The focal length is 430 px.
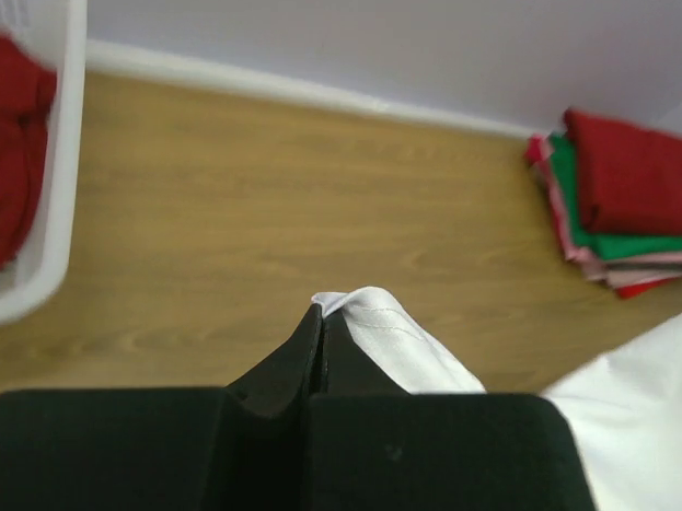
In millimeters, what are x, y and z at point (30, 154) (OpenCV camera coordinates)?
(-271, -88, 372)

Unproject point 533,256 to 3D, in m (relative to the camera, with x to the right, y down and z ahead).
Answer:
(0.266, 0.002, 0.587)

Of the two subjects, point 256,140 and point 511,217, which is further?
point 511,217

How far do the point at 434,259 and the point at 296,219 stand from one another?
17.3 cm

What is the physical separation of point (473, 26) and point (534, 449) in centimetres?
62.6

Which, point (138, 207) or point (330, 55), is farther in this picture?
point (330, 55)

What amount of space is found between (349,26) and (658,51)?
489 mm

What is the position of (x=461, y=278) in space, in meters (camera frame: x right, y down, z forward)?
(0.145, 0.028, 0.515)

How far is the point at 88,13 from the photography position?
0.452 m

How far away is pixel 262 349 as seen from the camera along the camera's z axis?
0.381 m

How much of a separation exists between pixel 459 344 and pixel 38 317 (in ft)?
1.281

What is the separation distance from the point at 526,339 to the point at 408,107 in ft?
1.220

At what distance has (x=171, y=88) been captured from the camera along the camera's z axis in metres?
0.491

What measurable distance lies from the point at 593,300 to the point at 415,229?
0.938 ft

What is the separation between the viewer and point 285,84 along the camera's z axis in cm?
57.0

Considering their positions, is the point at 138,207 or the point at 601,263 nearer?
the point at 138,207

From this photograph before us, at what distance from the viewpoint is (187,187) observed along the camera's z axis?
43.4cm

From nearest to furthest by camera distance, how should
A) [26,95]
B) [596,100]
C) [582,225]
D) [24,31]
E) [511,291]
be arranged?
[26,95] < [24,31] < [511,291] < [582,225] < [596,100]

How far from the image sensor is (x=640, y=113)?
770 millimetres

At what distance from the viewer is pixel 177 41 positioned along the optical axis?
498mm

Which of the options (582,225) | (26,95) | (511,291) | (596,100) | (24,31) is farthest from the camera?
(596,100)

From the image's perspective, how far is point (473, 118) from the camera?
2.282 ft

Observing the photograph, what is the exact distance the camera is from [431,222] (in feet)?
1.785
